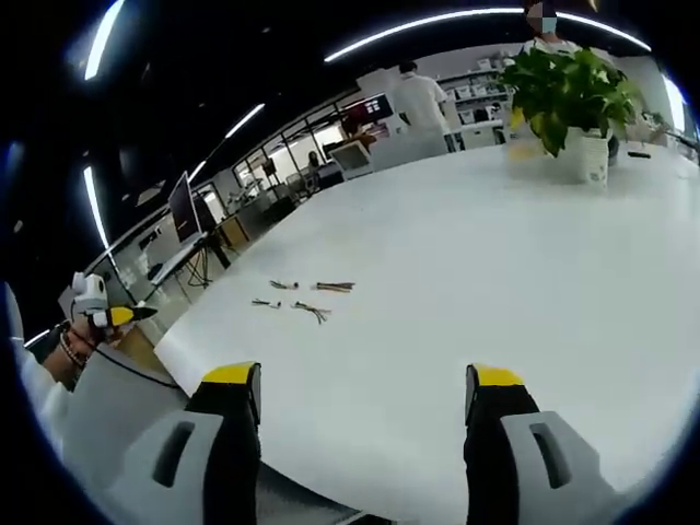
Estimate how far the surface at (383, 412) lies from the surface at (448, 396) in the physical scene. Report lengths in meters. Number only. 0.055
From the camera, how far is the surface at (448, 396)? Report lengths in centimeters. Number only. 15.2
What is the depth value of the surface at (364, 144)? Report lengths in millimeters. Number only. 2154
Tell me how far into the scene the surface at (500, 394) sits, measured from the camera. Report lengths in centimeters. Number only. 7.2
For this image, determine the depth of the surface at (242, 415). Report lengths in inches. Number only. 2.5
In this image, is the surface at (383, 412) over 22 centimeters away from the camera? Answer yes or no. No
